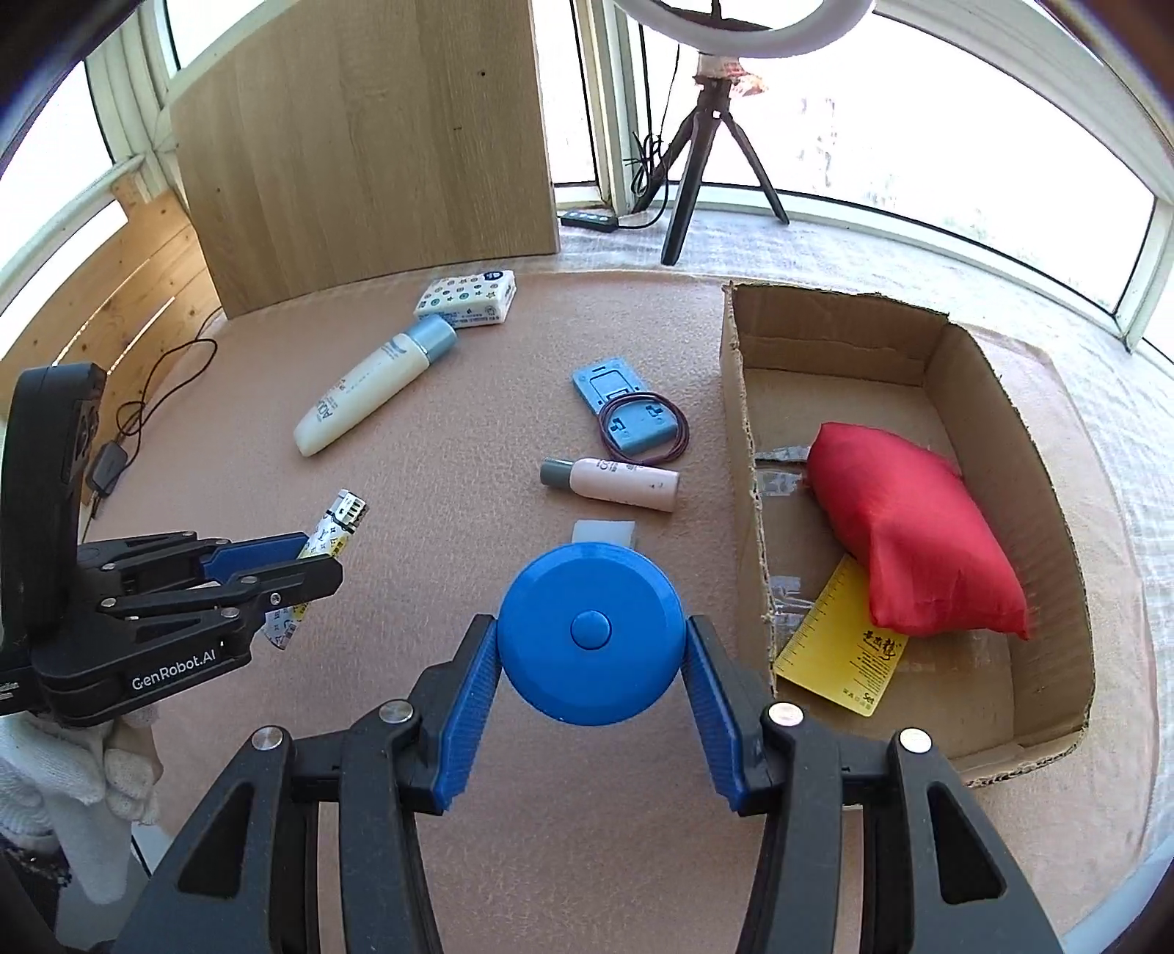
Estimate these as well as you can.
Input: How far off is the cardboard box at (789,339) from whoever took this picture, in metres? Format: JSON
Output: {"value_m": 0.249}
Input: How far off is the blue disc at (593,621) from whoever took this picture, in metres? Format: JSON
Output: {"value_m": 0.104}
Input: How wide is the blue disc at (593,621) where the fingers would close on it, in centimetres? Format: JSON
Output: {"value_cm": 4.5}
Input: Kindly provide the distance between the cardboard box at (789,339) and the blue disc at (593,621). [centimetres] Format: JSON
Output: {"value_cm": 23.2}
